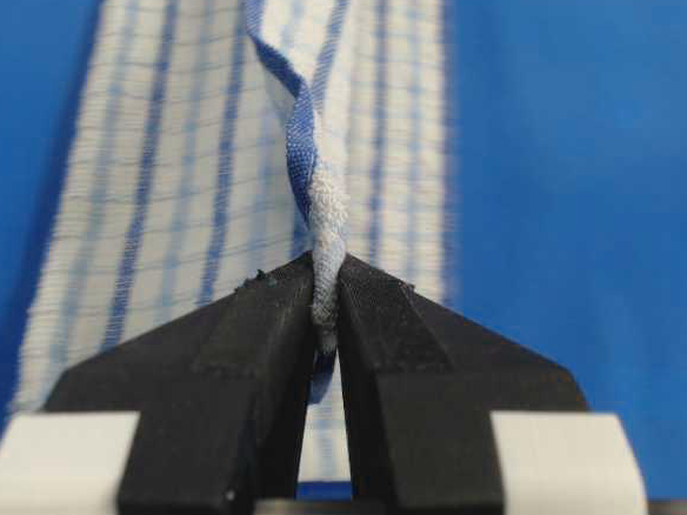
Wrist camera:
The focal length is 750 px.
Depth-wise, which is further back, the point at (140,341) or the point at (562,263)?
the point at (562,263)
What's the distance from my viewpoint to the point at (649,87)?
around 32.9 centimetres
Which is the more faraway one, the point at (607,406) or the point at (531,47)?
the point at (531,47)
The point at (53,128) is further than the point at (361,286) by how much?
around 11.8 centimetres
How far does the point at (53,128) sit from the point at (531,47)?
around 19.8 centimetres
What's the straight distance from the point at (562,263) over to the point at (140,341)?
around 20.9 centimetres
